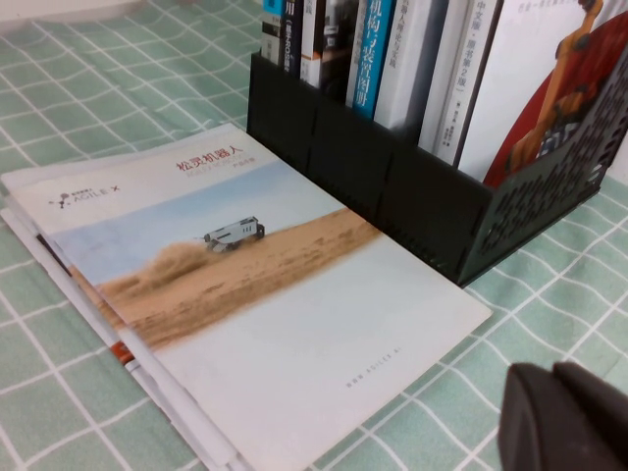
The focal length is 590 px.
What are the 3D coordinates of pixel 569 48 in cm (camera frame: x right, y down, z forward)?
(21.1, -15.6, 47.8)

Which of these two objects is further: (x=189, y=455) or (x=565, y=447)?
(x=189, y=455)

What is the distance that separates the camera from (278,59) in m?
0.526

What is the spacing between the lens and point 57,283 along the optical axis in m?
0.414

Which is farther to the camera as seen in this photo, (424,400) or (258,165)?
(258,165)

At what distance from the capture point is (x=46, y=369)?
14.24 inches

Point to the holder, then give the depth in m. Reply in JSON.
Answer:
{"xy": [392, 186], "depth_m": 0.478}

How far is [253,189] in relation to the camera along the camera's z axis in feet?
1.726

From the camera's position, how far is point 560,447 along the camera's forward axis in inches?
3.23

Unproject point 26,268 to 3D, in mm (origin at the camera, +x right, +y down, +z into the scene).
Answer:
(-198, 18, 423)

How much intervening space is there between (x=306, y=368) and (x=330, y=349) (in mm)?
23

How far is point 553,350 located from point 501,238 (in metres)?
0.097

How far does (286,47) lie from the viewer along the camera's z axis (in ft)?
1.680

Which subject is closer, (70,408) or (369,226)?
(70,408)

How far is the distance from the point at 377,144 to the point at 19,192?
288mm

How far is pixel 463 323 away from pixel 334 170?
0.177 m

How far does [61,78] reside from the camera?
0.657 m

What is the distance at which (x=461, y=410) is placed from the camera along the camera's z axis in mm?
378
